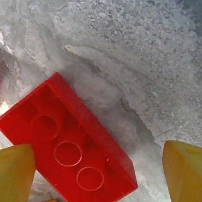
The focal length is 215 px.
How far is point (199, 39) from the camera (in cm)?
10.5
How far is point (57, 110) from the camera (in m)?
0.097
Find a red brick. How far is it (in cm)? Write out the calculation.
Position in the image: (66, 150)
Edge pixels: (41, 174), (101, 125)
Size in pixels = sqrt((101 - 41)^2 + (174 - 125)^2) = 77 px
Physical size ≈ 3.7 cm
Depth = focal length * physical size / size in pixels = 215 * 3.7 / 77 = 10.3 cm
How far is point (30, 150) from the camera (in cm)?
9.1
